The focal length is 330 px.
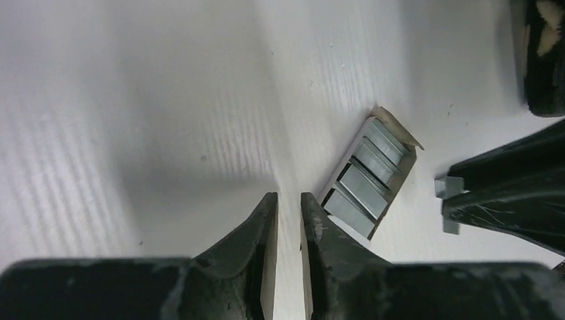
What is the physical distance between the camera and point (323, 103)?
172 mm

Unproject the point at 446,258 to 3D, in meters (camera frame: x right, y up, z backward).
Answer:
(0.117, -0.070, -0.226)

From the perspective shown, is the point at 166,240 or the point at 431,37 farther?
the point at 431,37

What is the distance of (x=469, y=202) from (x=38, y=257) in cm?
17.0

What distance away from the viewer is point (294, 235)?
0.565 ft

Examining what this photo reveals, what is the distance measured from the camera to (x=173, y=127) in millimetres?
142

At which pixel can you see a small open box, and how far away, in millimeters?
(368, 180), 181 millimeters

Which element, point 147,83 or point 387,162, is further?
point 387,162

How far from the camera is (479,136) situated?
229 millimetres

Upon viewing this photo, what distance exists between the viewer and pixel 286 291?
173 millimetres

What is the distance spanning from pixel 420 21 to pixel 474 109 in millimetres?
77

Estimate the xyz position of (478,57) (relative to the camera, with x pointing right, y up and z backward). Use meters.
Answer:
(0.137, 0.072, -0.221)

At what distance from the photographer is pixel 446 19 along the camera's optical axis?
0.669ft

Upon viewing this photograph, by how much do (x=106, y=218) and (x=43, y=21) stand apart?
0.254 feet

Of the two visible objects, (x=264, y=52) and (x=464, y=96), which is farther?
(x=464, y=96)

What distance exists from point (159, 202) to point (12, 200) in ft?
0.17

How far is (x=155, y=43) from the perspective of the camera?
0.14 meters

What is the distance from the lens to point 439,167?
8.44 inches
